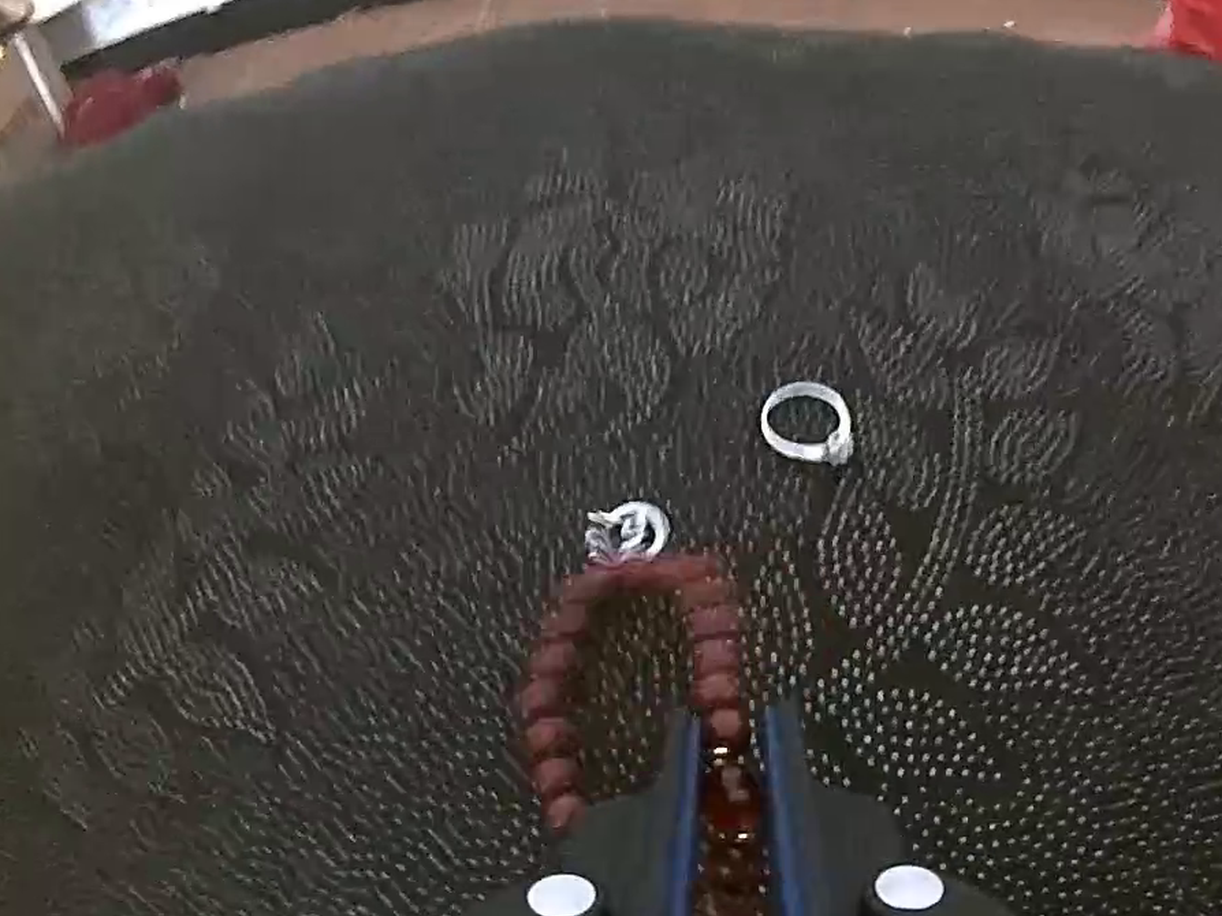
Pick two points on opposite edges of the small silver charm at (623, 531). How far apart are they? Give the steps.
Real size ≈ 1.8 cm
Edge pixels: (584, 537), (670, 525)
Size in pixels = √((670 − 584)² + (537 − 525)²) = 87 px
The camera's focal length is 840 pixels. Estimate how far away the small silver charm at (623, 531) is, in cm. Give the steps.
Distance = focal length × real size ÷ size in pixels = 840 × 1.8 ÷ 87 = 17.4 cm
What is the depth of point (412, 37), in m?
1.152
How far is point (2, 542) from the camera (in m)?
0.174
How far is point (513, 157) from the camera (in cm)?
23.9
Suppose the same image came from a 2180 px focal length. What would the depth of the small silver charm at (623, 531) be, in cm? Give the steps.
Distance = focal length × real size ÷ size in pixels = 2180 × 1.8 ÷ 87 = 45.1 cm
